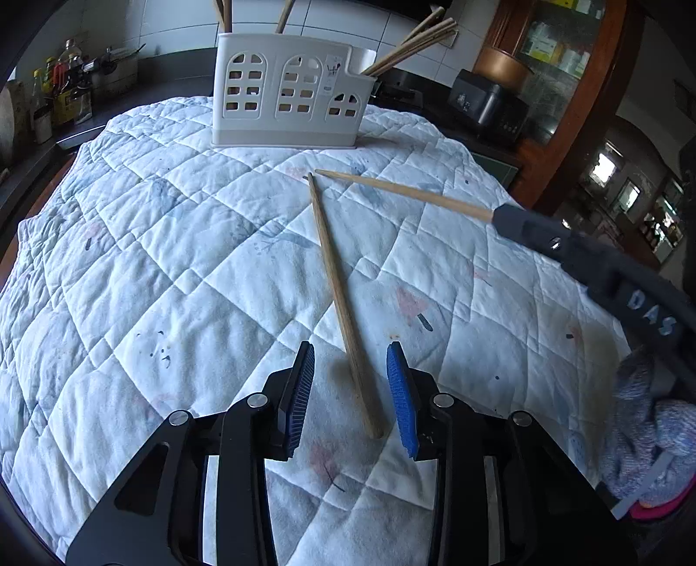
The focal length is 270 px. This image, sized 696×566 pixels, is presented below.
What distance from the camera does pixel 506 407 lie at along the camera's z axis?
14.5 centimetres

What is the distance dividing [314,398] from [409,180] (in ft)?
0.906

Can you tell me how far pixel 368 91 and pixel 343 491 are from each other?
377 mm

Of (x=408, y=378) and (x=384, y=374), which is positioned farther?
(x=384, y=374)

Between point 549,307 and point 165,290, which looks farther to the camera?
point 549,307

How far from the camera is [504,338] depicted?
18.4 cm

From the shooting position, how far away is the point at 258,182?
0.759 ft

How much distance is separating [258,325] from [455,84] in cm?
114.4

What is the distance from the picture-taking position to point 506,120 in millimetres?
734

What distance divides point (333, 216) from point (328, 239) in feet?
0.115

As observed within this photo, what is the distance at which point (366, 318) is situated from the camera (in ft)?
0.540

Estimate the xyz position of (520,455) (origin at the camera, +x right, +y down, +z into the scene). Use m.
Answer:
(0.044, 0.046, 0.049)

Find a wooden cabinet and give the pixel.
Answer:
(566, 65)

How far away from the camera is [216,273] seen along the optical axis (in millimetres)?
158

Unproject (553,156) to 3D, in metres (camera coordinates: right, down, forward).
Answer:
(0.785, -0.486, 0.737)

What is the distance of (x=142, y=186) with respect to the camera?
193 millimetres

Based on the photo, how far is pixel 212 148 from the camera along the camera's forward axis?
0.259 meters

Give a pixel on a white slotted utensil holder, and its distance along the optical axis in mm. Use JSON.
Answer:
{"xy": [287, 96], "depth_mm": 242}

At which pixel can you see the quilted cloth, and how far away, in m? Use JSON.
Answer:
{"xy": [174, 261], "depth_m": 0.154}

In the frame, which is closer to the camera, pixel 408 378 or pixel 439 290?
pixel 408 378
